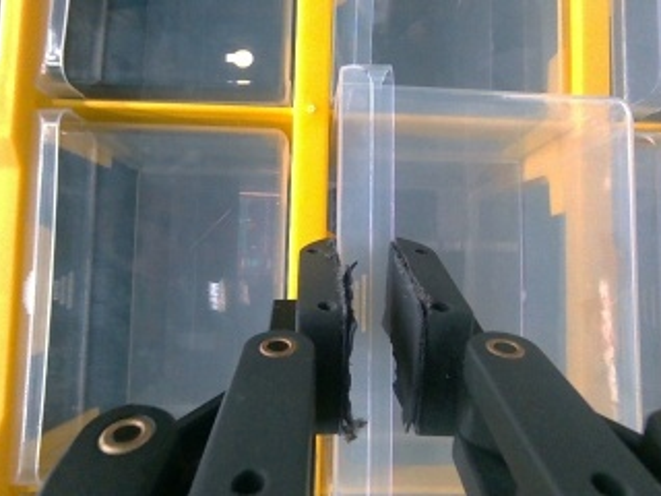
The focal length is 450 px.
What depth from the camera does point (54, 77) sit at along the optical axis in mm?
141

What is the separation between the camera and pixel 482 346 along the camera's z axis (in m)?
0.075

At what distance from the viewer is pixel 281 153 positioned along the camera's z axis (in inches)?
6.14

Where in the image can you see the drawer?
[486, 259]

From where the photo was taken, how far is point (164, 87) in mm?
152

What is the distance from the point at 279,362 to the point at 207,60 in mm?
124

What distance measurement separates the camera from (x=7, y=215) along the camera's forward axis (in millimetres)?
134

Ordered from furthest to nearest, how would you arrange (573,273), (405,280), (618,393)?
(573,273) > (618,393) > (405,280)

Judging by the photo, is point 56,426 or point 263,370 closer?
point 263,370

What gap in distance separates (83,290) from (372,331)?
108 millimetres

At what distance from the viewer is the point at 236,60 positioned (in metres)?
0.156

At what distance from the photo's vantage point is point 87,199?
0.153 meters

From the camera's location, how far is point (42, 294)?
0.445 feet

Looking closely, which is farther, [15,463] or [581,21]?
[581,21]

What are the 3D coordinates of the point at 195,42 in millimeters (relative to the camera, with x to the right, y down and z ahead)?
(-48, -73, 157)

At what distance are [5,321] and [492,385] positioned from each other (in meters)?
0.138

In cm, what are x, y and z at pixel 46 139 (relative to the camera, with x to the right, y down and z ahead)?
(-8.9, -3.4, 13.8)

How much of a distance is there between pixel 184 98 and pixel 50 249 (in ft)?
0.213
